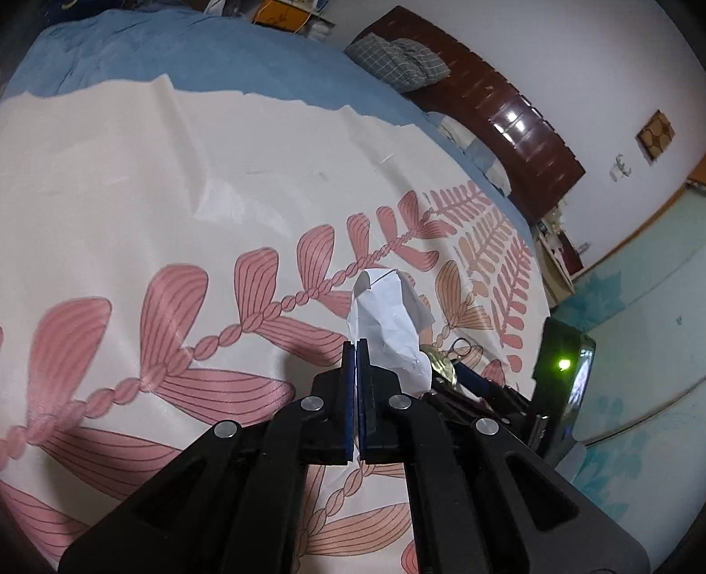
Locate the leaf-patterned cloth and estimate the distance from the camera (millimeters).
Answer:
(174, 185), 177 millimeters

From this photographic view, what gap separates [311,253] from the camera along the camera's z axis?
244 millimetres

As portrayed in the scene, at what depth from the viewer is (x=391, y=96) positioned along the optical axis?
3.525 ft

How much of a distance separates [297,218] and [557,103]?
2.117 meters

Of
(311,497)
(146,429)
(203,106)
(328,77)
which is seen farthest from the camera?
(328,77)

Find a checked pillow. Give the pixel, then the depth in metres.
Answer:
(398, 62), 1.176 metres

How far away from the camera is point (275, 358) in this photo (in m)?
0.162

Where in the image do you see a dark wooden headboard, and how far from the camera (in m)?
(510, 113), 1.336 m

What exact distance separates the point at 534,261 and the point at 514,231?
130mm

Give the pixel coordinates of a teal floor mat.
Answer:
(644, 355)

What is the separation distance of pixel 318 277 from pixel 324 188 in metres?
0.136

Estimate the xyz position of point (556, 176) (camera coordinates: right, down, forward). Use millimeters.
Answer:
(1365, -741, 1367)

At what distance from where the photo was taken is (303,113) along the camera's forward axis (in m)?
0.417

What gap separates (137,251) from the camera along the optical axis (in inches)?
5.10

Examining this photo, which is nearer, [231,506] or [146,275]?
[231,506]

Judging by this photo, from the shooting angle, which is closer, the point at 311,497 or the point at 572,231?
the point at 311,497

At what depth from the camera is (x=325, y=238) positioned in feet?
0.872

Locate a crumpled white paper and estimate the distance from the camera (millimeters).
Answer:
(389, 324), 136 millimeters

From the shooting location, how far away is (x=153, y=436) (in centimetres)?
8.7

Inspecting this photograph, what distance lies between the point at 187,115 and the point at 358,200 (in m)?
0.241

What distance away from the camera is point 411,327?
0.141m

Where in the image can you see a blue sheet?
(196,55)

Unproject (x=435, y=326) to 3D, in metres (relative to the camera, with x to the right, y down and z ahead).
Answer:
(0.093, 0.045, 0.300)
